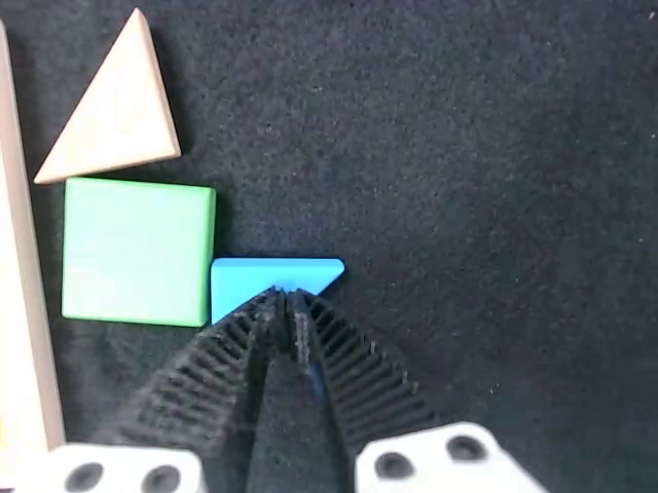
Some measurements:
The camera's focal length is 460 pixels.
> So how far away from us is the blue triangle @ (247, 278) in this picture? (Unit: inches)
4.8 in.
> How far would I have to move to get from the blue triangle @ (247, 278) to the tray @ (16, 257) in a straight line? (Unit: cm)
6.0 cm.
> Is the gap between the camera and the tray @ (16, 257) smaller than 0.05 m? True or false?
False.
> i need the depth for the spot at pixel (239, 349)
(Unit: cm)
10.2 cm.
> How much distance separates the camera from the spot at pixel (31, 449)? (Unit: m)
0.127 m.
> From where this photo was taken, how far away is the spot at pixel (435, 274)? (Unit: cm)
13.4 cm.
